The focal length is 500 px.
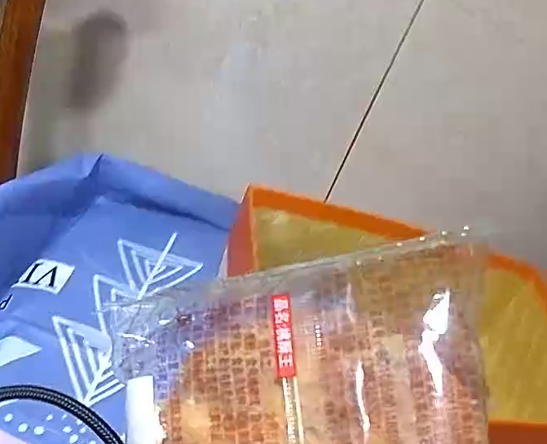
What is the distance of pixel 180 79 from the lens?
52.7 centimetres

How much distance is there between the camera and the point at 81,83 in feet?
1.75

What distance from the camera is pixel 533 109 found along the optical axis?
495 mm

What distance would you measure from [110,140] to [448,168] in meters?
0.39

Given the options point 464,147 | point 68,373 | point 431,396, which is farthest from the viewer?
point 464,147

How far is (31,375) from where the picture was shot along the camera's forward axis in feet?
1.13

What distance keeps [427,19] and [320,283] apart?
0.45 metres

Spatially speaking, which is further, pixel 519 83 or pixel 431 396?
pixel 519 83

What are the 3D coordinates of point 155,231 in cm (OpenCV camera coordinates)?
(-12.6, 0.7, 52.9)

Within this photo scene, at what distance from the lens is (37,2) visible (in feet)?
1.15

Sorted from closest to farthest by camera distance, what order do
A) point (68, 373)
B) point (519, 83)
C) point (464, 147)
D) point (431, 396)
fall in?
point (431, 396) → point (68, 373) → point (519, 83) → point (464, 147)

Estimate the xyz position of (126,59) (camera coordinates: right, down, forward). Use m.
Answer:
(-0.158, -0.184, 0.517)

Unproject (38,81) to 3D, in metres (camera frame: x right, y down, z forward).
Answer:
(-0.272, -0.179, 0.533)

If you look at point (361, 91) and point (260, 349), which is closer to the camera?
point (260, 349)

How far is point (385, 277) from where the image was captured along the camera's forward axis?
4.09 inches

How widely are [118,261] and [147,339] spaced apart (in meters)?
0.39

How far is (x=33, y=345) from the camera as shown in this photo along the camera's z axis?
0.37 m

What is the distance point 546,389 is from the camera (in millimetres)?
443

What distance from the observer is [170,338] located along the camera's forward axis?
0.11 m

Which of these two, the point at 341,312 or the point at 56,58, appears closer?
the point at 341,312

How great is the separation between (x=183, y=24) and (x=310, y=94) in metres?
0.15

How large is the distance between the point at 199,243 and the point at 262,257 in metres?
0.09

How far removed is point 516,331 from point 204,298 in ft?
1.66
